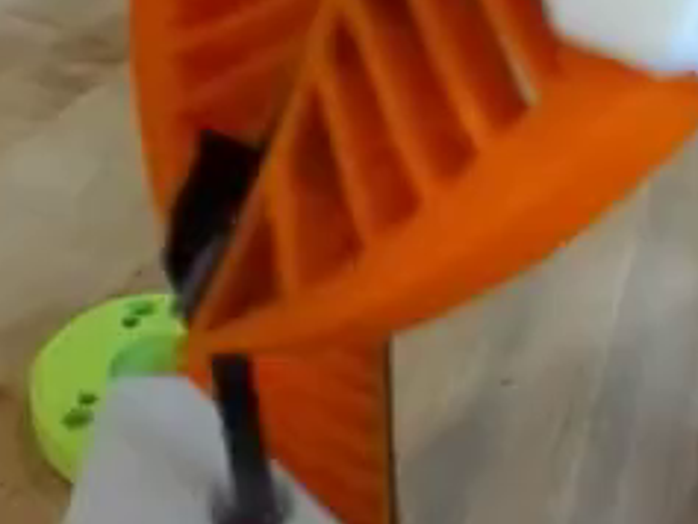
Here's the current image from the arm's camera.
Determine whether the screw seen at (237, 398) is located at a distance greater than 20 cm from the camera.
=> no
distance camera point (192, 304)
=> Approximately 14.9 cm.
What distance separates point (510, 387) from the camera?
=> Approximately 40.9 cm.
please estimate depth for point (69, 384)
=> The camera is 35.9 cm from point (69, 384).
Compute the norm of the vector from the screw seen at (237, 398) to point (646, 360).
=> It's about 33.9 cm.
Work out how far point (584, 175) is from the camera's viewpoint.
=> Roughly 11.3 cm.
